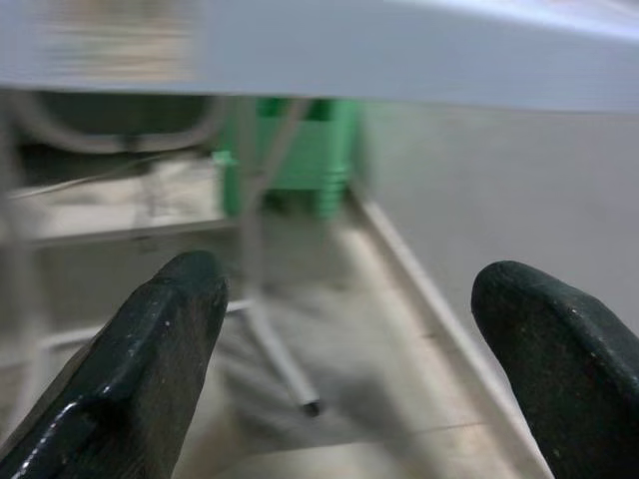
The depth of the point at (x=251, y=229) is 0.81 m.
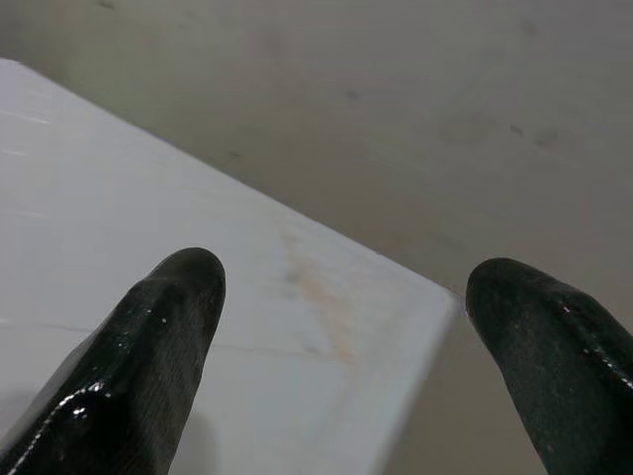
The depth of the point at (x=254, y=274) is 0.32 m.
